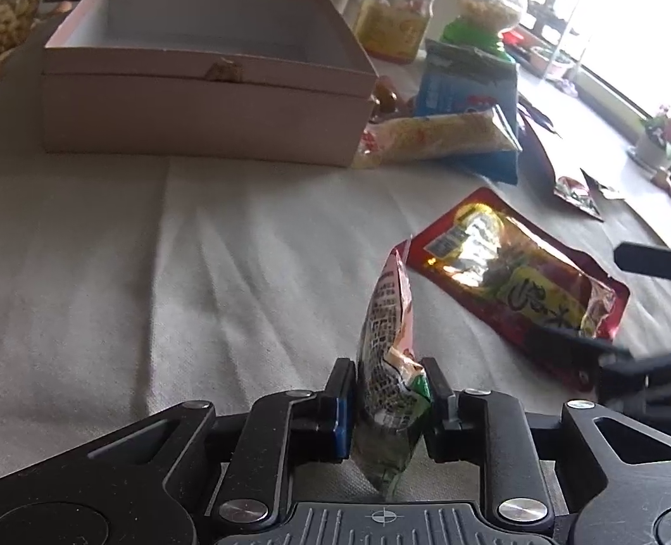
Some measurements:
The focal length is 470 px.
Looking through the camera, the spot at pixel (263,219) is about 25.0 cm away.
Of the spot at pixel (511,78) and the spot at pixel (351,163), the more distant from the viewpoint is the spot at pixel (511,78).
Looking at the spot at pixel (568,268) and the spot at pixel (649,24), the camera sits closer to the spot at pixel (568,268).
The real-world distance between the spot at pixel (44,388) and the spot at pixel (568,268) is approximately 26.3 cm.
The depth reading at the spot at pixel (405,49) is 49.2 cm.
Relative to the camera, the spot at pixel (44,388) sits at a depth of 15.0 cm.
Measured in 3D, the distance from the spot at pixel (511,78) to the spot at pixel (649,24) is 316.6 cm.
